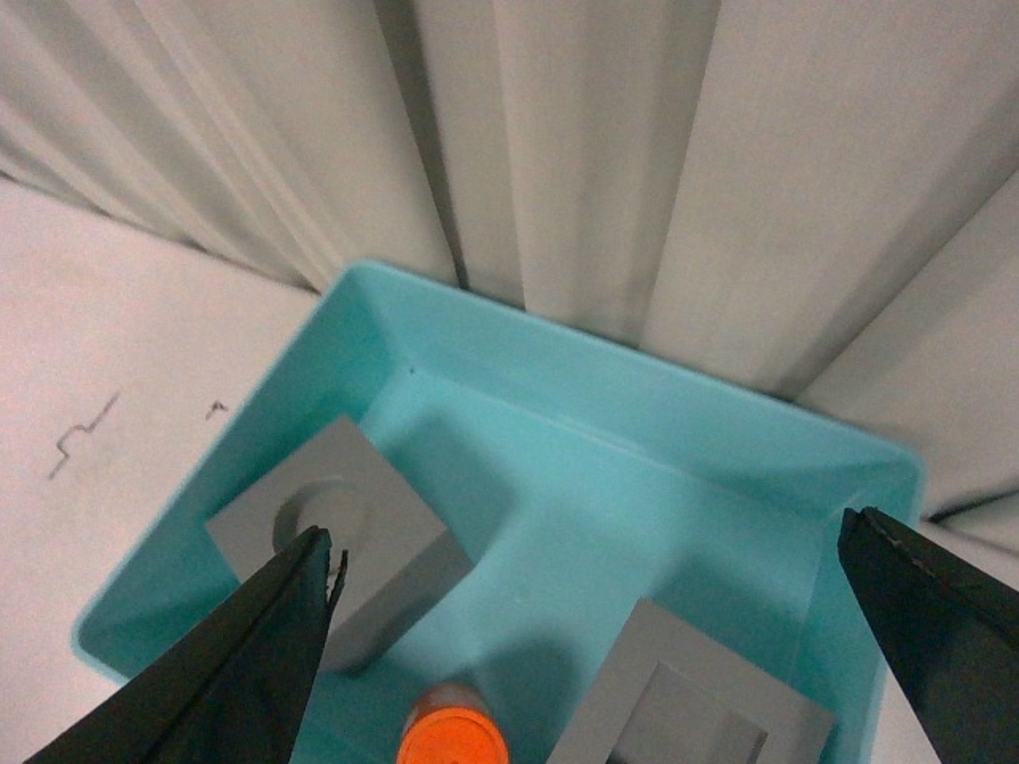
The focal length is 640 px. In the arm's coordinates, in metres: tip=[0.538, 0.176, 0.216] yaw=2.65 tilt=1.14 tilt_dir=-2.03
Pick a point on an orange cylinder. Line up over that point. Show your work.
Orange cylinder: at (449, 734)
Where the gripper would land: (562, 715)
Error right in the image: about -0.048 m
Error up in the image: about -0.006 m
Image right, in the arm's axes = (cos(yaw), sin(yaw)) = (cos(2.65), sin(2.65)) = (-0.882, 0.472)
Image up, in the arm's axes = (-sin(yaw), cos(yaw)) = (-0.472, -0.882)
Move = error right * image right + error up * image up = -0.048 * (-0.882, 0.472) + (-0.006) * (-0.472, -0.882) = (0.045, -0.017) m
Goal = tip + move = (0.538, 0.176) + (0.045, -0.017) = (0.583, 0.159) m
Distance to move = sqrt(0.045^2 + (-0.017)^2) = 0.048 m
Already lined up (within 0.02 m)? 0.048 >= 0.02, so no
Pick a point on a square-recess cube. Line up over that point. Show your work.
Square-recess cube: at (693, 701)
Where the gripper would land: (562, 715)
Error right in the image: about 0.056 m
Error up in the image: about 0.006 m
Image right, in the arm's axes = (cos(yaw), sin(yaw)) = (cos(2.65), sin(2.65)) = (-0.882, 0.472)
Image up, in the arm's axes = (-sin(yaw), cos(yaw)) = (-0.472, -0.882)
Move = error right * image right + error up * image up = 0.056 * (-0.882, 0.472) + 0.006 * (-0.472, -0.882) = (-0.052, 0.021) m
Goal = tip + move = (0.538, 0.176) + (-0.052, 0.021) = (0.486, 0.197) m
Distance to move = sqrt((-0.052)^2 + 0.021^2) = 0.056 m
Already lined up (within 0.02 m)? 0.056 >= 0.02, so no
